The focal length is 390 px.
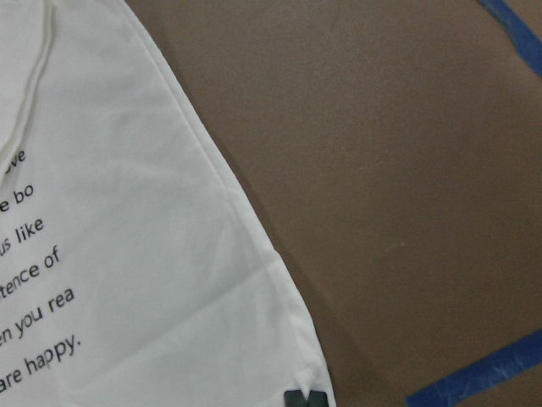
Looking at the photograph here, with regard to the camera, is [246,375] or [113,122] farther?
[113,122]

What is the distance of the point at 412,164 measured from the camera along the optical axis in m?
0.167

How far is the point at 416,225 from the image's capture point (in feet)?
0.532

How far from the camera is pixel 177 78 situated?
8.29 inches

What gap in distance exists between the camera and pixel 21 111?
23.2 centimetres

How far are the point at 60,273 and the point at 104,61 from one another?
12.1 cm

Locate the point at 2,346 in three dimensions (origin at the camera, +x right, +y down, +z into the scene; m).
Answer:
(-0.145, 0.077, 0.209)

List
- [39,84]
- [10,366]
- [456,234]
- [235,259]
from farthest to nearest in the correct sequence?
[39,84] → [10,366] → [235,259] → [456,234]

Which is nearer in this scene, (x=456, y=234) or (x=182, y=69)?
(x=456, y=234)

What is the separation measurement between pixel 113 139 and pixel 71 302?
0.289 feet

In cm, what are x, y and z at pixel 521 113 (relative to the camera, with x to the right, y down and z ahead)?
(10.1, -3.6, 15.8)

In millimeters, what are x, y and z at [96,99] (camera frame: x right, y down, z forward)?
(-99, -58, 221)

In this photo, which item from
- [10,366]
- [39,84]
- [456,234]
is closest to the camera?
[456,234]

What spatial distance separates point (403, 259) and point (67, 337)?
168 millimetres

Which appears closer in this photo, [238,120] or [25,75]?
[238,120]

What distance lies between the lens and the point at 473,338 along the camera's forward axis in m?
0.149

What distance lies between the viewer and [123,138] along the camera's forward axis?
211 millimetres

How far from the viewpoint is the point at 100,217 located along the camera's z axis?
0.676 ft

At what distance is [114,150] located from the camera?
211mm

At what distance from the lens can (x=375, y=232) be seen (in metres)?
0.166

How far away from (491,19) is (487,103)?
3.9cm

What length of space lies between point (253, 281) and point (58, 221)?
11.8 cm

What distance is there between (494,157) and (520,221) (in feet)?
0.090
